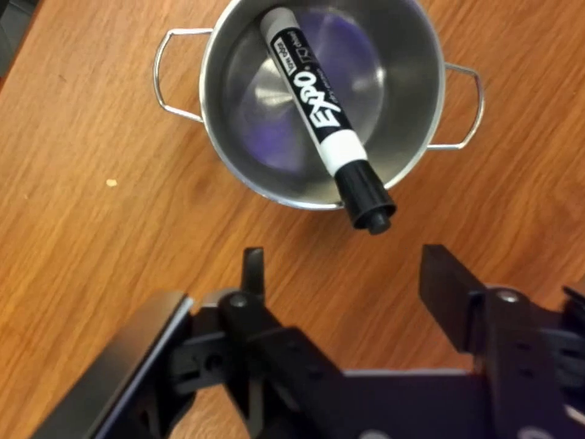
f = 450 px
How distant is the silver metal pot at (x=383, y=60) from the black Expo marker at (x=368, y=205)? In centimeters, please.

approximately 9.3 cm

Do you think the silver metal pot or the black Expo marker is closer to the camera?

the black Expo marker

